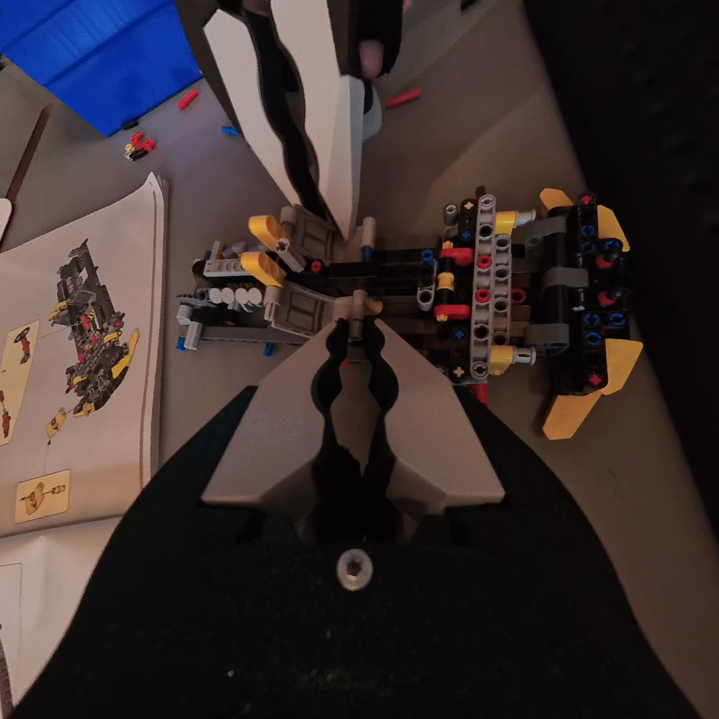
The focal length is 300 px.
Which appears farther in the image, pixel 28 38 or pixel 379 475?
pixel 28 38

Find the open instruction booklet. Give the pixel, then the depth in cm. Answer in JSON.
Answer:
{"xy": [97, 350], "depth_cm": 21.5}

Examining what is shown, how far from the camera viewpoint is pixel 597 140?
0.495ft

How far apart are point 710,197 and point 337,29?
159mm

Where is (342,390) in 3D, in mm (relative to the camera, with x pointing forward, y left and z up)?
(160, 9, -16)

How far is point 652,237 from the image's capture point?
0.417ft

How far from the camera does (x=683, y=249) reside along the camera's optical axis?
119 millimetres

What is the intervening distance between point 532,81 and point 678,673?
0.948ft

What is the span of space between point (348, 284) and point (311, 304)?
2.1 cm

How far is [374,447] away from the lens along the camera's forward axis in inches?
5.65

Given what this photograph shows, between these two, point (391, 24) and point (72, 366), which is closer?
point (391, 24)

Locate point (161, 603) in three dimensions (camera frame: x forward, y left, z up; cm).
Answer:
(4.6, 3.0, -3.7)

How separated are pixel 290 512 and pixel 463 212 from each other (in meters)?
0.142

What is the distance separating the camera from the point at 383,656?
0.041m

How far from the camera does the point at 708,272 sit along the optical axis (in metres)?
0.114

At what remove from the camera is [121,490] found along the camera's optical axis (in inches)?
6.77

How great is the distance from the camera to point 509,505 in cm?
6.4

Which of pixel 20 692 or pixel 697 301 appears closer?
pixel 697 301
